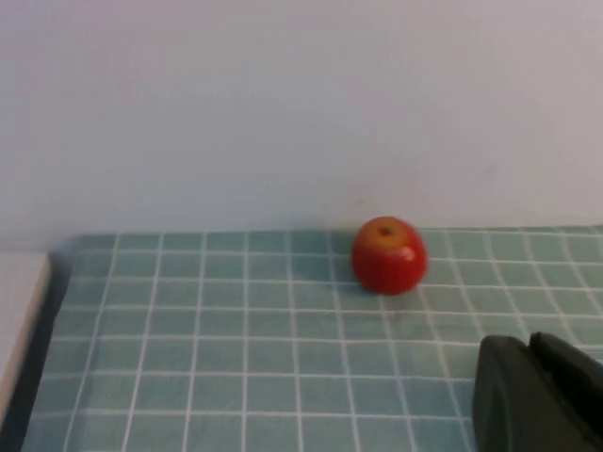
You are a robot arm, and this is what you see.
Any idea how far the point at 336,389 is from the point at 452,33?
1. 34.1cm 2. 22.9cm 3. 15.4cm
1.
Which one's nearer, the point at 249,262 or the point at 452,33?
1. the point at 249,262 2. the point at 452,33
2.
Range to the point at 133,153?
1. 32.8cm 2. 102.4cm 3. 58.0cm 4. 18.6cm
3.
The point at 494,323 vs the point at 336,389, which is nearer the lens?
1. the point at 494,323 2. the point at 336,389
2.
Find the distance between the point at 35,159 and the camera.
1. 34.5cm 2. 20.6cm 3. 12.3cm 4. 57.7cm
4.
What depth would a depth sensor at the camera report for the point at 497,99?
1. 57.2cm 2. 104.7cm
1.
